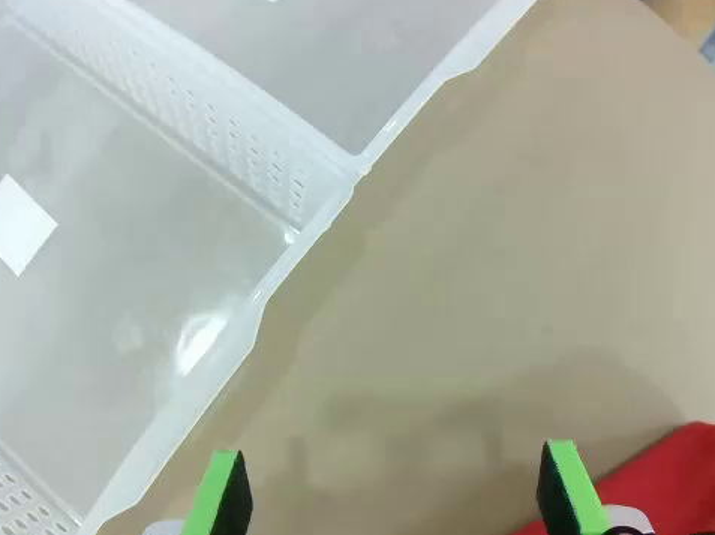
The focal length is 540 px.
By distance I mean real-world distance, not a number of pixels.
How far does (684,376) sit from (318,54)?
28.0 cm

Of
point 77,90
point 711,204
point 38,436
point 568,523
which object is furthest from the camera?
point 711,204

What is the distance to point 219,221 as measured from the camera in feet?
0.87

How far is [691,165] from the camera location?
304mm

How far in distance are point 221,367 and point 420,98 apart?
0.418ft

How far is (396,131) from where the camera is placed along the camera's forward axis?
0.20 metres

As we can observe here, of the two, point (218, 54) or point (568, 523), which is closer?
point (568, 523)

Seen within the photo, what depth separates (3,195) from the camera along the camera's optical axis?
25.6cm

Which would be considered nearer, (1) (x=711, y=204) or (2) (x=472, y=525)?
(2) (x=472, y=525)

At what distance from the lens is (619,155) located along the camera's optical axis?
298 mm

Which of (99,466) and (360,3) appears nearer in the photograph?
(99,466)

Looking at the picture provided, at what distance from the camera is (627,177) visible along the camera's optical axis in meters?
0.29

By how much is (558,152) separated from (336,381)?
177mm

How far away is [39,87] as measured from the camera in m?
0.27

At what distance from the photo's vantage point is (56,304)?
0.25 meters

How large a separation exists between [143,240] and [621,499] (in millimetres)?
268

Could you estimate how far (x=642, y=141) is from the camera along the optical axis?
0.30 m

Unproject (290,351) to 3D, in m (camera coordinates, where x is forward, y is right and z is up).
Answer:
(0.257, -0.032, -0.040)

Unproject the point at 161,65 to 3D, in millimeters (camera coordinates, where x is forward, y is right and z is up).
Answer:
(220, -87, 90)

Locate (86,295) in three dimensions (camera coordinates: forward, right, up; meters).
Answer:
(0.250, -0.136, -0.013)

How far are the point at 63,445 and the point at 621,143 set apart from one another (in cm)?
35.3

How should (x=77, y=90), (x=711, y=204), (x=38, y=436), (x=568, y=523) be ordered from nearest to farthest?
(x=568, y=523), (x=38, y=436), (x=77, y=90), (x=711, y=204)

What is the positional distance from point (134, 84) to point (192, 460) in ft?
0.62
